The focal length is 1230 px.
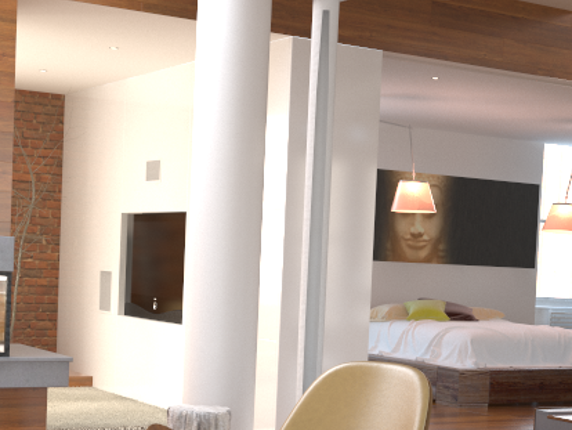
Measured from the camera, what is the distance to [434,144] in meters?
11.8

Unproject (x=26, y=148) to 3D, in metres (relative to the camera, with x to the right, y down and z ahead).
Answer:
(-2.02, -0.51, 9.80)

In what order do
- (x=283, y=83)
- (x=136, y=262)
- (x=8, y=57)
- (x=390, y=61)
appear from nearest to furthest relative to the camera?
(x=8, y=57)
(x=283, y=83)
(x=390, y=61)
(x=136, y=262)

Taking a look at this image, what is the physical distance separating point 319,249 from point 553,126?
21.0ft

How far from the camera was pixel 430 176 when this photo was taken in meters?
11.7

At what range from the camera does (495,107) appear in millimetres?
9907

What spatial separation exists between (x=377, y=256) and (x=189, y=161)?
389 centimetres

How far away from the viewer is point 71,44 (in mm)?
7549

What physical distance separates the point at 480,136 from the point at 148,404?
5186mm

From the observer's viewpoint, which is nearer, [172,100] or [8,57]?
[8,57]

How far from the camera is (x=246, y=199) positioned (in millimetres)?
5466

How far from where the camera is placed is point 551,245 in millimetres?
12834

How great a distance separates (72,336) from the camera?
959 cm

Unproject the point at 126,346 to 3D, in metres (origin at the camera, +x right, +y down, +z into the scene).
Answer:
(-1.12, 0.93, 8.66)

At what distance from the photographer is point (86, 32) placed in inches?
279

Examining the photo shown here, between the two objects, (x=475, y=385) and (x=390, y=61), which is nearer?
(x=390, y=61)

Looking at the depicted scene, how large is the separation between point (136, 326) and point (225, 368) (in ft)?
10.5

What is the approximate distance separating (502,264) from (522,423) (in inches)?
160

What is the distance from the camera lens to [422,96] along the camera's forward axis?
9502mm

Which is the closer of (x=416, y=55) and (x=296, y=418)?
(x=296, y=418)

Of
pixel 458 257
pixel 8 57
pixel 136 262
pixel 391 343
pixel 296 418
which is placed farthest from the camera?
pixel 458 257

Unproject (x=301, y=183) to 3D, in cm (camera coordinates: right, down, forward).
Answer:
(9, -17, 687)

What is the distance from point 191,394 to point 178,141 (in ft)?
9.55
